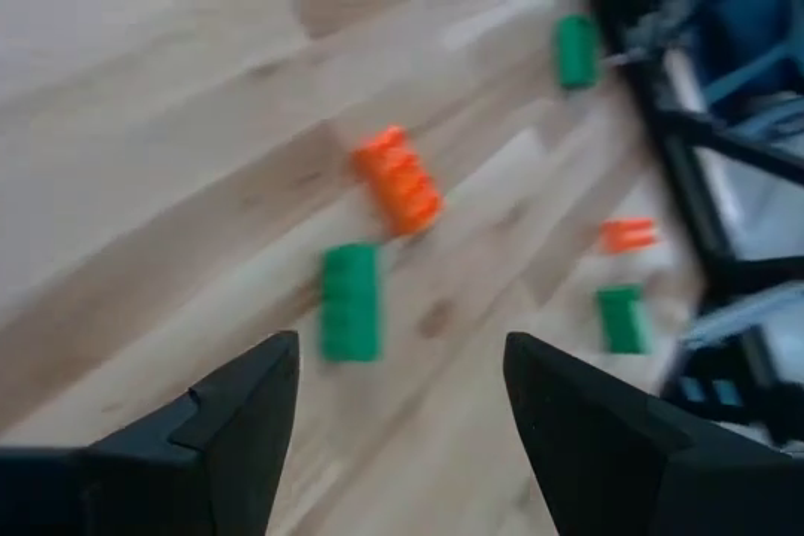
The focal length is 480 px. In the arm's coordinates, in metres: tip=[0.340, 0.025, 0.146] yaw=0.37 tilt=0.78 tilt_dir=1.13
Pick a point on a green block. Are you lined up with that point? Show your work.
Green block: at (352, 262)
Spot straight below the gripper: (199, 352)
Error right in the picture ≈ 0.072 m
Error up in the picture ≈ 0.048 m
Picture right, in the arm's axes = (cos(yaw), sin(yaw)) = (cos(0.37), sin(0.37)) = (0.932, 0.362)
Picture up, in the arm's axes = (-sin(yaw), cos(yaw)) = (-0.362, 0.932)
Move = error right × picture right + error up × picture up = 0.072 × (0.932, 0.362) + 0.048 × (-0.362, 0.932) = (0.050, 0.071) m
Target = tip + move = (0.340, 0.025) + (0.050, 0.071) = (0.390, 0.096) m
Distance to move = √(0.050² + 0.071²) = 0.087 m
Lined up (within 0.02 m)? 0.087 ≥ 0.02, so no
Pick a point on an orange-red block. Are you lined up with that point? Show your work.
Orange-red block: at (387, 161)
Spot straight below the gripper: (199, 352)
Error right in the picture ≈ 0.102 m
Error up in the picture ≈ 0.115 m
Picture right, in the arm's axes = (cos(yaw), sin(yaw)) = (cos(0.37), sin(0.37)) = (0.932, 0.362)
Picture up, in the arm's axes = (-sin(yaw), cos(yaw)) = (-0.362, 0.932)
Move = error right × picture right + error up × picture up = 0.102 × (0.932, 0.362) + 0.115 × (-0.362, 0.932) = (0.053, 0.144) m
Target = tip + move = (0.340, 0.025) + (0.053, 0.144) = (0.393, 0.169) m
Distance to move = √(0.053² + 0.144²) = 0.153 m
Lined up (within 0.02 m)? 0.153 ≥ 0.02, so no
